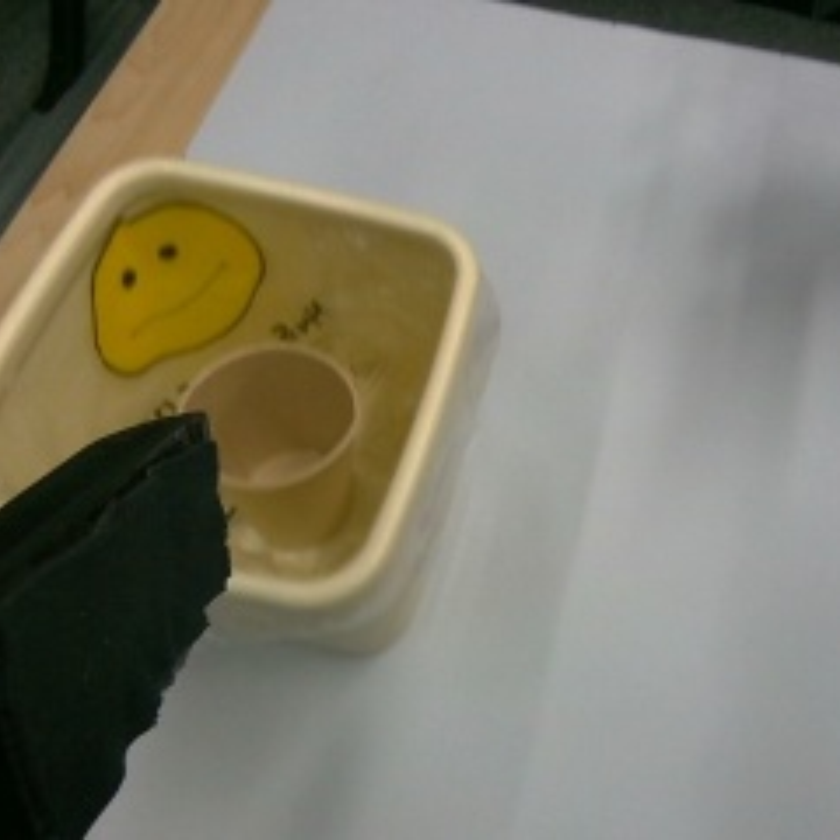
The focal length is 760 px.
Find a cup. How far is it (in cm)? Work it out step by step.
Location: (274, 397)
Endpoints: (246, 347), (332, 534)
Size in the image = √((332 − 246)² + (534 − 347)²) = 206 px
Physical size ≈ 9.8 cm
Distance = focal length × physical size / size in the image = 760 × 9.8 / 206 = 36.2 cm
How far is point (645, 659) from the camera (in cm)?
37.0
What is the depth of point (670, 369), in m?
0.44
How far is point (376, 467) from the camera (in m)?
0.40
